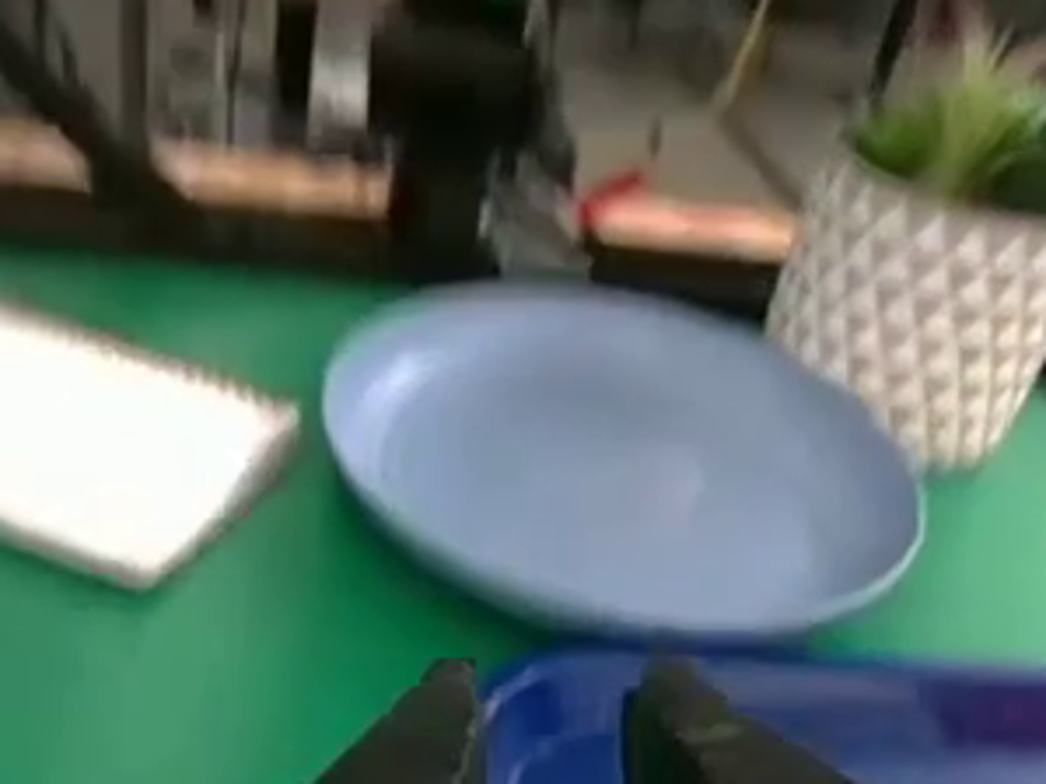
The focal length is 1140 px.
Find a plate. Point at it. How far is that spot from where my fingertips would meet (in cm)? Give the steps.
Where the fingertips would meet: pixel (581, 717), depth ≈ 10.9 cm
Plate: pixel (596, 449), depth ≈ 50.6 cm
Forward = object depth − fingertip depth = 50.6 − 10.9 = 39.7 cm
Right of the fingertips ≈ 4.5 cm
Down from the fingertips ≈ -5.1 cm
Distance = √(forward² + right² + down²) = √(39.7² + 4.5² + (-5.1)²) = 40.3 cm
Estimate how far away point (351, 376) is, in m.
0.48
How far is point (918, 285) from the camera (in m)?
0.50
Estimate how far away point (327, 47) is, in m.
2.91
